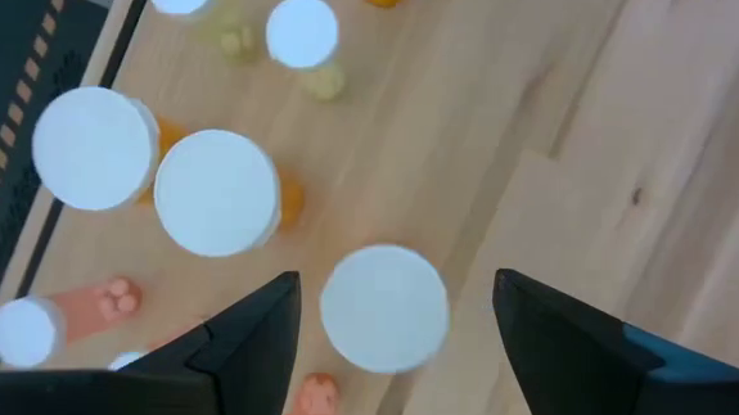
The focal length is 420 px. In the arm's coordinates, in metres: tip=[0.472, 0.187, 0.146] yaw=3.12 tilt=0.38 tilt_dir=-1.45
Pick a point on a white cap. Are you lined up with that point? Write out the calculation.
White cap: at (384, 302)
Spot straight below the gripper: (394, 275)
Gap right in the image ≈ -0.003 m
Gap up in the image ≈ -0.010 m
Image right, in the arm's axes = (cos(yaw), sin(yaw)) = (cos(3.12), sin(3.12)) = (-1.000, 0.022)
Image up, in the arm's axes = (-sin(yaw), cos(yaw)) = (-0.022, -1.000)
Move = gap right * image right + gap up * image up = -0.003 * (-1.000, 0.022) + (-0.010) * (-0.022, -1.000) = (0.003, 0.010) m
New position = tip + move = (0.472, 0.187) + (0.003, 0.010) = (0.475, 0.197) m
Length of the move = sqrt(0.003^2 + 0.010^2) = 0.010 m
Lined up (within 0.02 m)? 0.010 < 0.02, so yes
